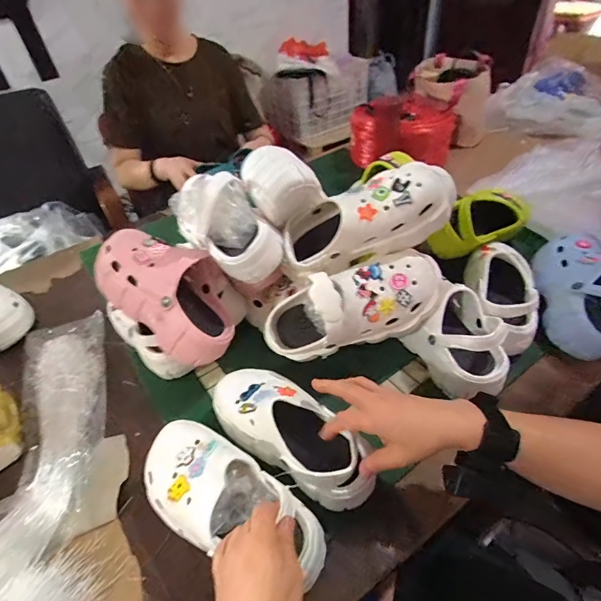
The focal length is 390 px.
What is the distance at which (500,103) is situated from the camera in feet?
3.813

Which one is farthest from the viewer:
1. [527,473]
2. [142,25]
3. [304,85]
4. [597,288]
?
[304,85]

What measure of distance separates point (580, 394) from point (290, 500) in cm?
48.0

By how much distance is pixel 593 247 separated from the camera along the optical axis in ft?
2.171

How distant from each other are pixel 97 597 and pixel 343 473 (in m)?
0.316

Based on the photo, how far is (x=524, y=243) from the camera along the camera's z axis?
2.757 feet

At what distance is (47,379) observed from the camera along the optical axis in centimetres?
64.6

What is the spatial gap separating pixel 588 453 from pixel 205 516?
0.408m

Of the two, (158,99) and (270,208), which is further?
(158,99)

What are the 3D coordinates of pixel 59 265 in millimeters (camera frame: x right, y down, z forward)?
(-583, -84, 939)

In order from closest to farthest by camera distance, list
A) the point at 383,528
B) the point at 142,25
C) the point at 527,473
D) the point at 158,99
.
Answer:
the point at 527,473 < the point at 383,528 < the point at 142,25 < the point at 158,99

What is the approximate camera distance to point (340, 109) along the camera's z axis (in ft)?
7.713

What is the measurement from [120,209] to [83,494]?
3.153ft

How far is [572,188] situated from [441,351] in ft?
1.954

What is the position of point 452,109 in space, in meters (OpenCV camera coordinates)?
(0.418, -0.527, 1.071)

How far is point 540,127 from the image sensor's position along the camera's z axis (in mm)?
1191

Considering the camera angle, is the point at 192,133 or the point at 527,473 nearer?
the point at 527,473

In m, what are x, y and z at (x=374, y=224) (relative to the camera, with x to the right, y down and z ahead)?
(0.103, -0.106, 0.539)

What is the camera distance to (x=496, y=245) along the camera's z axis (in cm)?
71.6

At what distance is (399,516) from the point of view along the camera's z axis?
48.7cm

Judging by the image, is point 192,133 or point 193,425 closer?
point 193,425

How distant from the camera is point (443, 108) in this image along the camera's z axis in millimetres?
1076

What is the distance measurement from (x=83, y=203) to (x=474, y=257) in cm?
133.5
